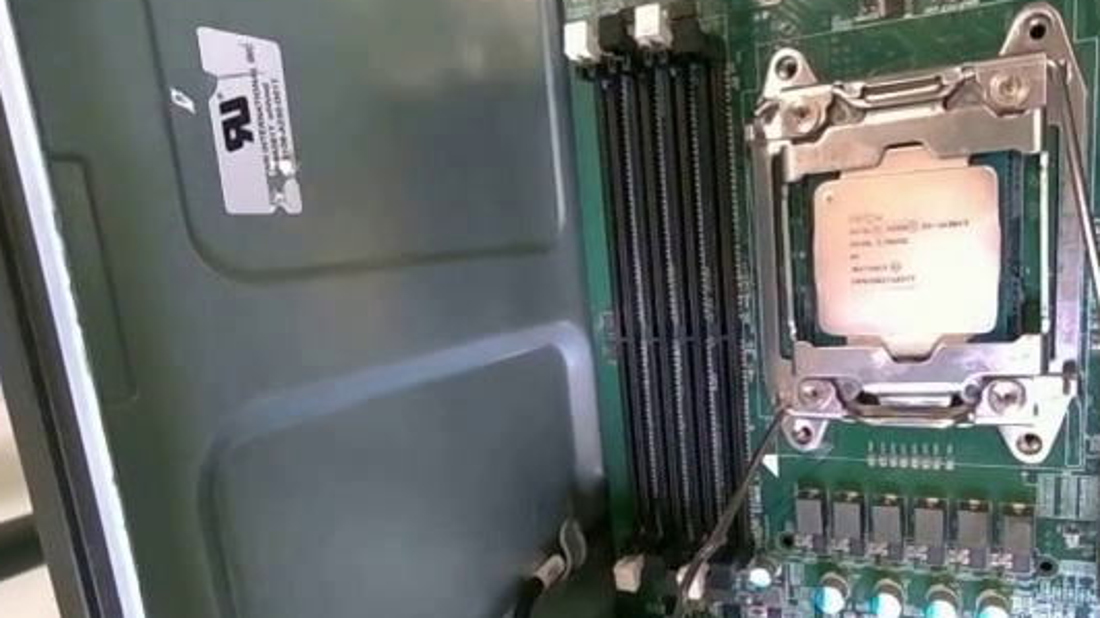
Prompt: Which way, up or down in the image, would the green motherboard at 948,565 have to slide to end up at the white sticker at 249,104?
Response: Up

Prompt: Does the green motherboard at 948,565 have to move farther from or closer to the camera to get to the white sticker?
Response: Closer

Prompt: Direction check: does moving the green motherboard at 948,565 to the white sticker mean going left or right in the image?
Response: Left

